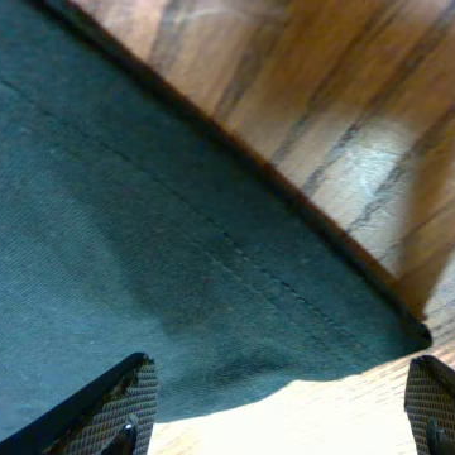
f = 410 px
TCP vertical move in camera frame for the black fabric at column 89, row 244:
up
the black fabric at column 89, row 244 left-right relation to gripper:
left
